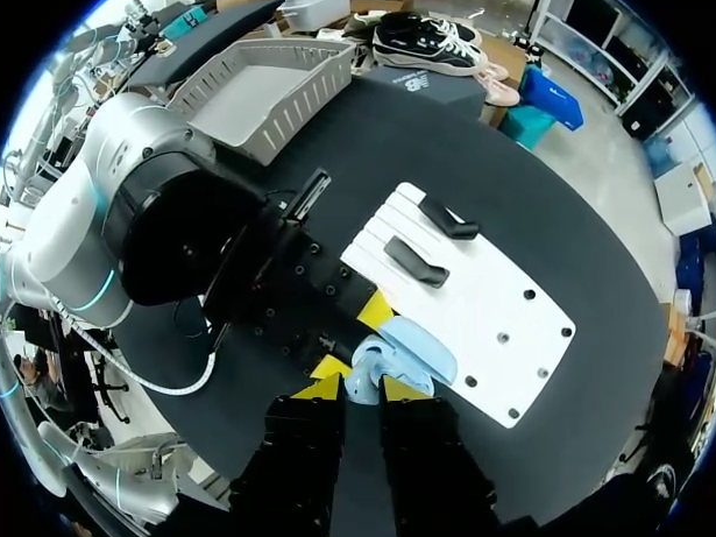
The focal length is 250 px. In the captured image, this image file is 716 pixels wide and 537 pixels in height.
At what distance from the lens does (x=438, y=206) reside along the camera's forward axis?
9.60 inches

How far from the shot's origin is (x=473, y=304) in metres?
0.24

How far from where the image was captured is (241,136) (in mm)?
342

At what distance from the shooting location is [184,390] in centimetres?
25.5

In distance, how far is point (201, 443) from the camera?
26.3 centimetres

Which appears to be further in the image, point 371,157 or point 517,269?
point 371,157

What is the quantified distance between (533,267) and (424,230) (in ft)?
0.49

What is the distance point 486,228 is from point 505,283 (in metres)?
0.07

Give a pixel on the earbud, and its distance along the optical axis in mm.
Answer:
[363, 381], 102 mm

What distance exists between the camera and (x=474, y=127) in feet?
0.96

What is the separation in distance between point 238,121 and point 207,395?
461mm

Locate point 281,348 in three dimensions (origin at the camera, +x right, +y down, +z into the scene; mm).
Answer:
(-44, 45, 130)

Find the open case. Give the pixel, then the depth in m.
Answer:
(415, 346), 0.108 m

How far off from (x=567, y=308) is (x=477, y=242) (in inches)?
6.31

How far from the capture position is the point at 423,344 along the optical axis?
0.353ft

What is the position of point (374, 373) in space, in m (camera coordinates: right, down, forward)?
(0.008, 0.050, 0.109)

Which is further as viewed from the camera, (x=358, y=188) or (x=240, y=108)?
(x=240, y=108)

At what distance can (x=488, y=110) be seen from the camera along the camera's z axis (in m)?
0.59

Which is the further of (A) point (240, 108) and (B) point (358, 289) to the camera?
(A) point (240, 108)
